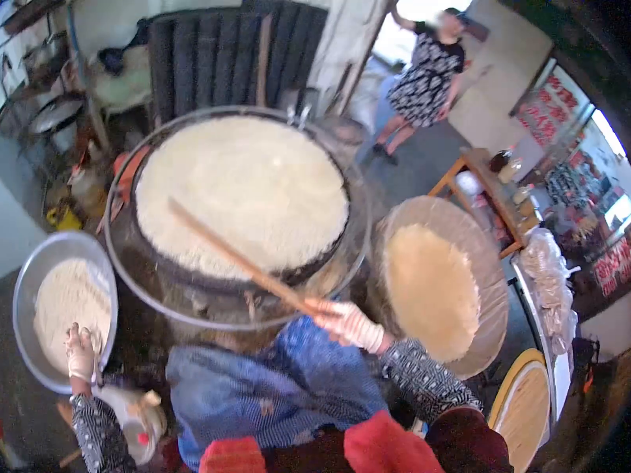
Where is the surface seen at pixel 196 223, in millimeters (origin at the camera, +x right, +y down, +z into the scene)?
(-275, -30, 512)

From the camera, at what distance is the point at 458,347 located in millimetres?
834

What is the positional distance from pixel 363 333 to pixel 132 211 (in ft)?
2.003

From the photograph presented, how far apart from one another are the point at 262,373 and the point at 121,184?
2.135 ft

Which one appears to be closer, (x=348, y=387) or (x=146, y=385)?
(x=348, y=387)

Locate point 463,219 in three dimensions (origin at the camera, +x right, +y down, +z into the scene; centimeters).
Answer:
(71.1, -7.6, 100.1)

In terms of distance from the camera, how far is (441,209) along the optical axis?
3.248 ft

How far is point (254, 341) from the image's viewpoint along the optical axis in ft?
2.876

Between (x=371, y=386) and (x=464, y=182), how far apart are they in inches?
40.17

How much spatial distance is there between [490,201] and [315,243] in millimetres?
958

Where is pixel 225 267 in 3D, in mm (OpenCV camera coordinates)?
(-195, 68, 500)

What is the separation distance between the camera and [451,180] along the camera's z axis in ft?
3.465

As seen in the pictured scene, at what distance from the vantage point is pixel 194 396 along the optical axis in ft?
1.295

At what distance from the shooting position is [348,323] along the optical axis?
0.417m

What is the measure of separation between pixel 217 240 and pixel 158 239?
144 mm

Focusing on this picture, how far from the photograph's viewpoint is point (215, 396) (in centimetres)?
39.9

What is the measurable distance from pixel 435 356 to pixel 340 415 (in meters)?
0.619

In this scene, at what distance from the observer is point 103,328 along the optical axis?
50.6 cm

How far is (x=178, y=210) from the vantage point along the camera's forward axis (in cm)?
50.9
